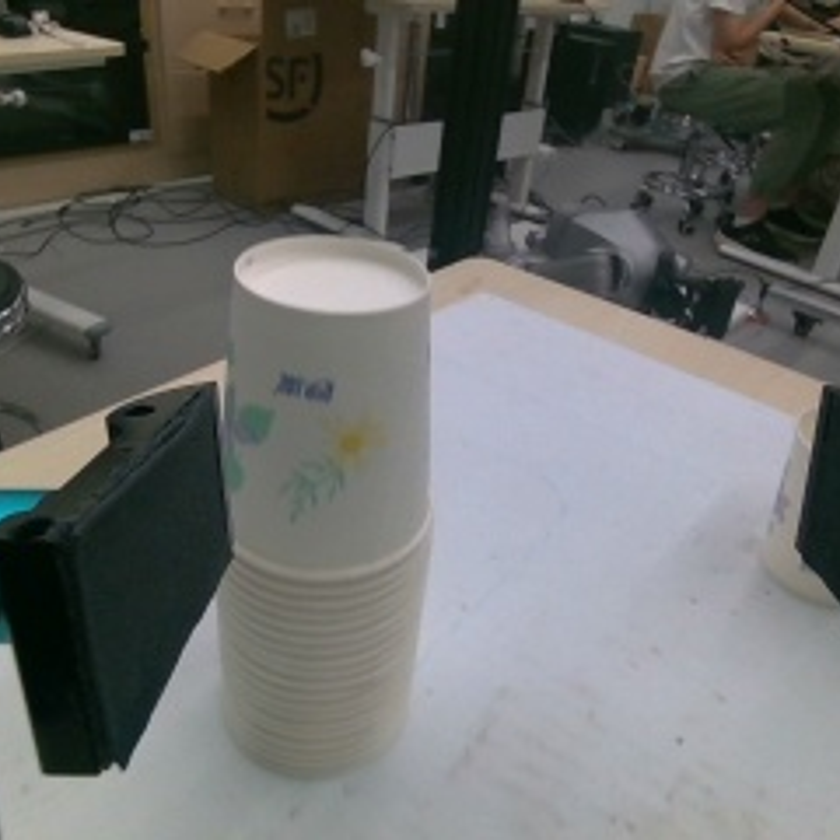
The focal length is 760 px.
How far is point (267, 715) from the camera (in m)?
0.259
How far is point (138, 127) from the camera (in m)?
2.503
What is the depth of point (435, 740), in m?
0.291
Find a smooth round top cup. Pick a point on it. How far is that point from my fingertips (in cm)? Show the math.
Where the fingertips would meet: at (513, 469), depth ≈ 11.4 cm
Smooth round top cup: at (327, 274), depth ≈ 21.5 cm
Forward = object depth − fingertip depth = 21.5 − 11.4 = 10.1 cm
Right of the fingertips ≈ -4.4 cm
Down from the fingertips ≈ -4.8 cm
Total distance = √(forward² + right² + down²) = √(10.1² + (-4.4)² + (-4.8)²) = 12.0 cm
